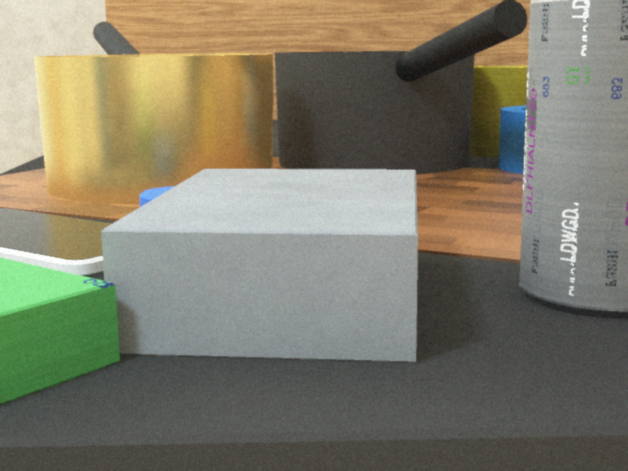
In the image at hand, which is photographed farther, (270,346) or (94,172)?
(94,172)

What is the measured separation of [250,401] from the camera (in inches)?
10.32

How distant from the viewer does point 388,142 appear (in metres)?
0.696

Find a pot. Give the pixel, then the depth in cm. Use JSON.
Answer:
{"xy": [387, 100], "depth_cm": 68.8}

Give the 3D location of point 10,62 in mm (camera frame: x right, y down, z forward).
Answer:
(-1119, -638, 3293)

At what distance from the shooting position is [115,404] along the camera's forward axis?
26.1 cm

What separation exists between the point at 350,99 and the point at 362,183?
0.316 meters

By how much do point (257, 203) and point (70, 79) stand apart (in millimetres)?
292

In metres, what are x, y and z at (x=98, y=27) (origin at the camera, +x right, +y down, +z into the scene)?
(-0.205, -0.198, 0.852)

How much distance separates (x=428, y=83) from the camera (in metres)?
0.694

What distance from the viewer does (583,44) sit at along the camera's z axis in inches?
12.58

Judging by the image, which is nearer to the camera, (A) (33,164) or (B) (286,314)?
(B) (286,314)

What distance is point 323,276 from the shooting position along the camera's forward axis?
0.289 meters

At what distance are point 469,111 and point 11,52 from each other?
289.1 centimetres

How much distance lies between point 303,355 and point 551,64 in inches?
5.60

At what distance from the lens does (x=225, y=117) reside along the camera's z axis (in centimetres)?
59.4

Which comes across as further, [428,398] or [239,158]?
[239,158]

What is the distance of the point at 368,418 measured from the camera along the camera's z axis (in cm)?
25.0
